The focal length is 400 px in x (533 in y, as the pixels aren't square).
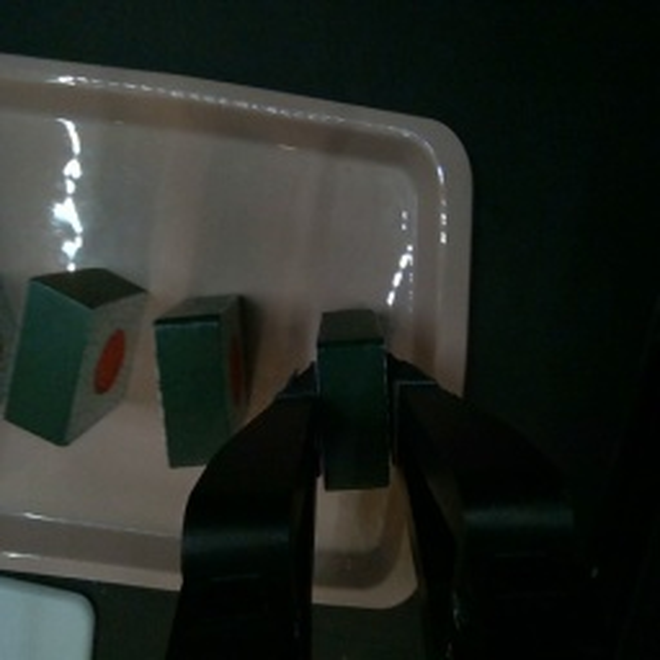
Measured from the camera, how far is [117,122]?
0.509ft

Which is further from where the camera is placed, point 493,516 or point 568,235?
point 568,235

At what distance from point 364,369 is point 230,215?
0.247 ft

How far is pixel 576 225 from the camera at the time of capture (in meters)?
0.155

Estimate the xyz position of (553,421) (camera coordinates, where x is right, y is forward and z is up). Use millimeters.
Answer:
(90, 164, -28)

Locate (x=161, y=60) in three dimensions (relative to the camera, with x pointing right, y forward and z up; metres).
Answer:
(-0.066, 0.153, 0.077)

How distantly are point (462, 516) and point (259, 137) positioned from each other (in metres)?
0.123

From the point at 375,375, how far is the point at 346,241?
0.170 feet

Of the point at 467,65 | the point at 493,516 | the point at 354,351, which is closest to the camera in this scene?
the point at 493,516

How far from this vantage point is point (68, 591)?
0.176 m

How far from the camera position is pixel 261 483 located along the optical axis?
0.253 feet

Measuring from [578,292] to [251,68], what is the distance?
14.3 centimetres

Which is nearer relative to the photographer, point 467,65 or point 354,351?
point 354,351

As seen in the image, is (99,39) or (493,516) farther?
(99,39)

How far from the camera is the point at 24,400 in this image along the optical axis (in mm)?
125

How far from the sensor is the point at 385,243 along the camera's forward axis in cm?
15.8

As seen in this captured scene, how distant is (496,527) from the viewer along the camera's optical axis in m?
0.071

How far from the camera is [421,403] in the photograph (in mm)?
105

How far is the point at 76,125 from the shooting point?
15.6cm

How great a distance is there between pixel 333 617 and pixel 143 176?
0.160 metres

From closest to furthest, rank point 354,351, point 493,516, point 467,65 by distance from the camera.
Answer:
point 493,516 → point 354,351 → point 467,65

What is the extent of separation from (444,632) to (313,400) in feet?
0.181

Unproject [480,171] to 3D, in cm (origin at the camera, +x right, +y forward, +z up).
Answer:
(5.7, 15.4, 4.6)
